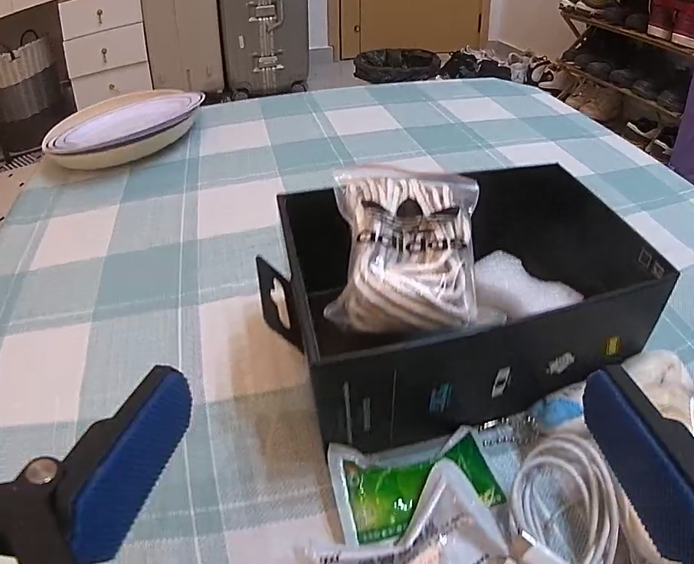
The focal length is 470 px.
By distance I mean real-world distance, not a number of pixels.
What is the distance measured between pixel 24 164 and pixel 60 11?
2.045 feet

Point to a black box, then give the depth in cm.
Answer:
[469,382], 18.8 cm

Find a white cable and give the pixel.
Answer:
[568, 520]

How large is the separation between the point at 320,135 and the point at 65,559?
1.569 feet

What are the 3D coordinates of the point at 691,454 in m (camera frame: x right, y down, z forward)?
(0.062, 0.034, 0.066)

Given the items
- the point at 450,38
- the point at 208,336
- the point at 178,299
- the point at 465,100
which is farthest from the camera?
the point at 450,38

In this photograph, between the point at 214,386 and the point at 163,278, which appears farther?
the point at 163,278

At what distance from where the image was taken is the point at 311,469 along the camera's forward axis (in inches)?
8.07

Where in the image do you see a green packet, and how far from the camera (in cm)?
(392, 493), 17.8 cm

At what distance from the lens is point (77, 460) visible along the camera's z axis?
0.238ft

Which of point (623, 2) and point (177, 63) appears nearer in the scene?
point (623, 2)

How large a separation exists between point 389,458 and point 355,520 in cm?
4.0

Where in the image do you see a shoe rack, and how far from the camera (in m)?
[645,7], 1.165 m

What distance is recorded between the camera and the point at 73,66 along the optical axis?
58.96 inches

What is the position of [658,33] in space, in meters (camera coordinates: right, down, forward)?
(0.994, -0.780, 1.108)

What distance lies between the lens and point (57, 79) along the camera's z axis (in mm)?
1598

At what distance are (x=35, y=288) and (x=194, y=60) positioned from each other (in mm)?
1645

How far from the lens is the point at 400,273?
6.98 inches

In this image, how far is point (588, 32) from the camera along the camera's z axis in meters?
1.566

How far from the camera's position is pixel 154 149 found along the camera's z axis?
0.448m

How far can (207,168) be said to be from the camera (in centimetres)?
43.3
